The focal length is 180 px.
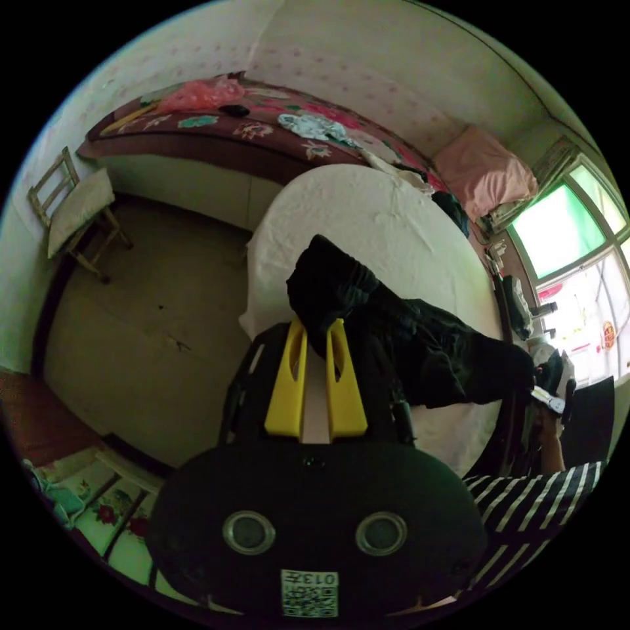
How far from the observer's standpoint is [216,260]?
1.07m

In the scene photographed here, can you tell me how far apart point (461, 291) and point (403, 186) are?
50.5 cm

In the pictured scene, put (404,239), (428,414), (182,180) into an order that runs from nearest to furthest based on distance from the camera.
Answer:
(428,414), (404,239), (182,180)

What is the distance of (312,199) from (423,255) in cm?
36.1

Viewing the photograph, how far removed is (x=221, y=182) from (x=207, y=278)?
1.914ft

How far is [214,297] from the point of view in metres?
1.02

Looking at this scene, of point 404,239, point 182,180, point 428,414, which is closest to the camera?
point 428,414

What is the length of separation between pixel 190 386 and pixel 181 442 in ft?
1.11

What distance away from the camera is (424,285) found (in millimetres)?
443

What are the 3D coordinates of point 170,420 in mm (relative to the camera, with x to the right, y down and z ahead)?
(-819, 557, 735)

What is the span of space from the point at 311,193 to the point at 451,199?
1.00 m

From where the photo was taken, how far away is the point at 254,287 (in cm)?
27.3

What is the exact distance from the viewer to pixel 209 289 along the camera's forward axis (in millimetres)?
1023

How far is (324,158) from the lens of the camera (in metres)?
0.58

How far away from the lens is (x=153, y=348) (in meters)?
0.81

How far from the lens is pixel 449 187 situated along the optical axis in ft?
4.38

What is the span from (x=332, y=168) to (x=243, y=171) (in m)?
0.45

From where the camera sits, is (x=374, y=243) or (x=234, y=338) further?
(x=234, y=338)

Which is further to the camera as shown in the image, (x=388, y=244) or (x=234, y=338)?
(x=234, y=338)

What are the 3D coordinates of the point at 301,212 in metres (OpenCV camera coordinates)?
(-0.034, -0.225, 0.353)

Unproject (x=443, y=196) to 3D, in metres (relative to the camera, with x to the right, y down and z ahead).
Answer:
(0.757, -0.738, 0.807)

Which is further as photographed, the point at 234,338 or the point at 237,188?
the point at 234,338

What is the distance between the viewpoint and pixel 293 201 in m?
0.35
